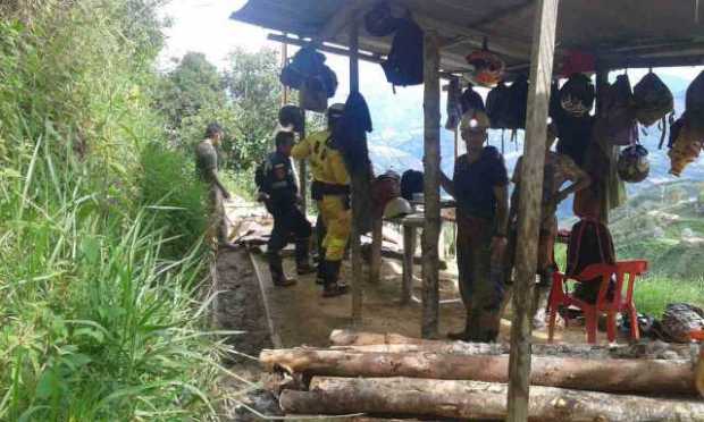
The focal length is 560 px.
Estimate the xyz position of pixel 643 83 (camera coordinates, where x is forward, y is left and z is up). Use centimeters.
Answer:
(578, -298, 131)

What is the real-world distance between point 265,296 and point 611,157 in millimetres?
4053

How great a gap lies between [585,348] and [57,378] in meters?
2.59

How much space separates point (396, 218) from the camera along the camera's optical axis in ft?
20.9

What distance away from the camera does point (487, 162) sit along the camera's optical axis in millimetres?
4727

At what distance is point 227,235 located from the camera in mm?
9133

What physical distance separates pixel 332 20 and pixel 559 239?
3525mm

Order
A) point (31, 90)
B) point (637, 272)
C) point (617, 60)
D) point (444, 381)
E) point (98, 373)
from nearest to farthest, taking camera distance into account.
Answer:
point (98, 373) → point (444, 381) → point (31, 90) → point (637, 272) → point (617, 60)

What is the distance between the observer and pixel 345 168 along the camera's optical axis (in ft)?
18.8

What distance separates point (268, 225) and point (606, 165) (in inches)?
238

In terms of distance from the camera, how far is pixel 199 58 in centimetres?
2197

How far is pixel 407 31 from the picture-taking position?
5.00 meters

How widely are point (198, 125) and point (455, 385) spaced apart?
16.2 m

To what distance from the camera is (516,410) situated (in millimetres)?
2273

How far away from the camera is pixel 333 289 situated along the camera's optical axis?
21.0ft

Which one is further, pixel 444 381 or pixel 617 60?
pixel 617 60

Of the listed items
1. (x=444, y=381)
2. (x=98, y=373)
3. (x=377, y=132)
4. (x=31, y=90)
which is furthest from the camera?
(x=377, y=132)

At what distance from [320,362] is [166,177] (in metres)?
2.73

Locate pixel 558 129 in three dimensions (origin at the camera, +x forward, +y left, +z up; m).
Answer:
(6.14, -2.24, 0.88)

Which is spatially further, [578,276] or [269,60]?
[269,60]

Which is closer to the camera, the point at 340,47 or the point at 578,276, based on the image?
the point at 578,276

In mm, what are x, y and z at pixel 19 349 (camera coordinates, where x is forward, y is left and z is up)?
(2029, 1194, -500)

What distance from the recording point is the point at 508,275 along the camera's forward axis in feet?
17.3
